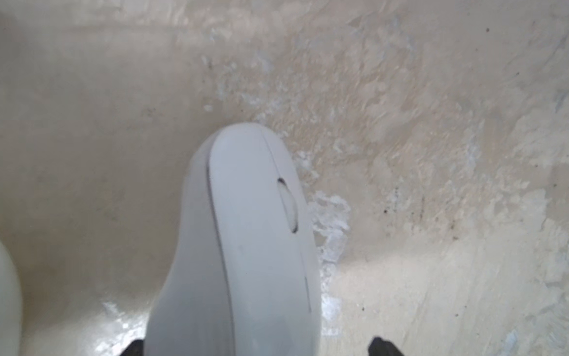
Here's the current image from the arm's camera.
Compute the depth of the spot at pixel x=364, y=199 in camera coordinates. approx. 14.7 centimetres
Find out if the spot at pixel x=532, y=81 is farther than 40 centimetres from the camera no
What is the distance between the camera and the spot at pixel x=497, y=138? approx. 16.5 centimetres
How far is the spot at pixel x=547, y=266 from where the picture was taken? approx. 18.3 centimetres
